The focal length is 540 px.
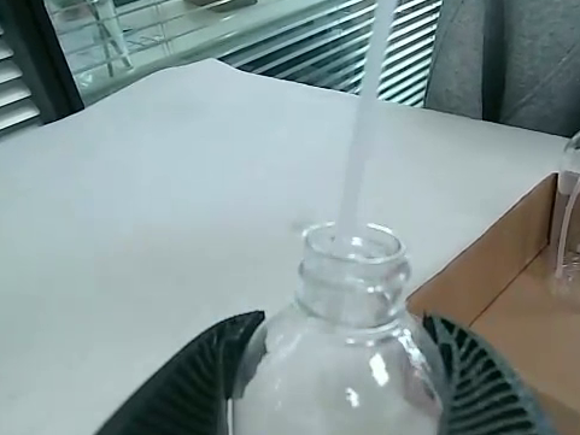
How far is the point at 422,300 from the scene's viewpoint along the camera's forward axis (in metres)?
0.242

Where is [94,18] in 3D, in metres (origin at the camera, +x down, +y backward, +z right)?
(-0.255, -0.736, -0.250)

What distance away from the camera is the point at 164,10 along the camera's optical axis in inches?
31.88

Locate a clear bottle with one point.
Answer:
(338, 406)

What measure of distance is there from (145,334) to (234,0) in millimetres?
706

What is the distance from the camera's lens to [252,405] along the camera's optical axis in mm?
106

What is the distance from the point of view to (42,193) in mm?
492

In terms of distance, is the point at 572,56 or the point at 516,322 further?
the point at 572,56

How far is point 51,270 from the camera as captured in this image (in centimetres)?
39.2

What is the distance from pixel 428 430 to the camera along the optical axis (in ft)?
0.325

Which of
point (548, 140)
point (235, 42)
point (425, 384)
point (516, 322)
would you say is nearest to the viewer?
point (425, 384)

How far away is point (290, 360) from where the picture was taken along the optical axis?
4.13 inches

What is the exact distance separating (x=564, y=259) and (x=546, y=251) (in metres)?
0.045

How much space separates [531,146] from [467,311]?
21.3cm

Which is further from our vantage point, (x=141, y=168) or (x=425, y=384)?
(x=141, y=168)

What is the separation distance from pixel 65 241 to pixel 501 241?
12.23 inches

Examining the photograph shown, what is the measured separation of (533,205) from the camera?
0.294 m

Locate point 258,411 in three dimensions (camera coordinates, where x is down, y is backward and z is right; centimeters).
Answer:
(3.8, -10.5, -0.6)
